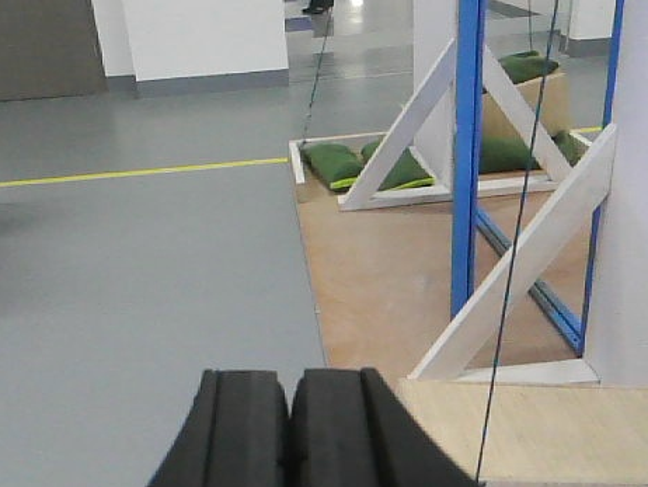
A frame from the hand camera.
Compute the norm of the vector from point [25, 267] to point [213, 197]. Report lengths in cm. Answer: 80.0cm
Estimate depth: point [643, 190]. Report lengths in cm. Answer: 129.8cm
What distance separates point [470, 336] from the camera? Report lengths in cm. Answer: 152.9cm
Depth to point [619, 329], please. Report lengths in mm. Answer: 1439mm
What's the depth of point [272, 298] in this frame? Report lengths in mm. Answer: 2059mm
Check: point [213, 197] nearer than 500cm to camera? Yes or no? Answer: yes
